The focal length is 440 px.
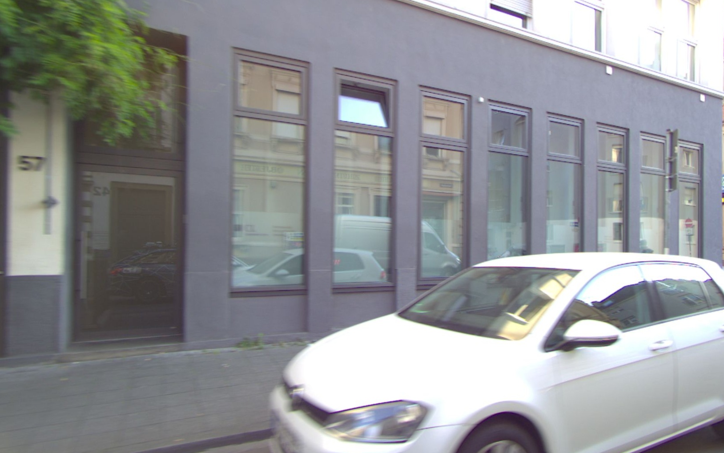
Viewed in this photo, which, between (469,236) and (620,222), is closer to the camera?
(469,236)

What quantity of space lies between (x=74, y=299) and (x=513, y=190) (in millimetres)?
7292

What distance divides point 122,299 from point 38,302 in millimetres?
965

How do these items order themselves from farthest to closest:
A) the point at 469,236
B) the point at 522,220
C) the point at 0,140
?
the point at 522,220, the point at 469,236, the point at 0,140

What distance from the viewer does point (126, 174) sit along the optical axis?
5916mm

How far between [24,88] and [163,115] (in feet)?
5.12

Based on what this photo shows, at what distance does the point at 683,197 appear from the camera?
10.8 meters

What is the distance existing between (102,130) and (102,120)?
6.5 inches

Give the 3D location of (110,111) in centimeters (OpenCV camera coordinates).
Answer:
(-284, -125, 519)

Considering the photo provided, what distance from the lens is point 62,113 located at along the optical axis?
5.46 metres

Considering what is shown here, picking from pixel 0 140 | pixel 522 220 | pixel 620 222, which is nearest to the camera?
pixel 0 140

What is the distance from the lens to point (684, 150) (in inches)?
427

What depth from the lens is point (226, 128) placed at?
19.2ft

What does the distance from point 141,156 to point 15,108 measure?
4.35 feet

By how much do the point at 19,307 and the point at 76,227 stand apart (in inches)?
41.5

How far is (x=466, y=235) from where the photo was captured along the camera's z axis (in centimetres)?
749

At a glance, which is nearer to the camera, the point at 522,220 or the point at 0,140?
the point at 0,140

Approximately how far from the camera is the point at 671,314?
3.51 meters

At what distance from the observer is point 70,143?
18.7ft

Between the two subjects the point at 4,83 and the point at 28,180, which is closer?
the point at 4,83

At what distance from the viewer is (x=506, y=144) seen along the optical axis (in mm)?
7960

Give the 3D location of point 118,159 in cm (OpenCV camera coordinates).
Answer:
(-312, -83, 585)

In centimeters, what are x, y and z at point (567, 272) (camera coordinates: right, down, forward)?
(139, 29, 288)
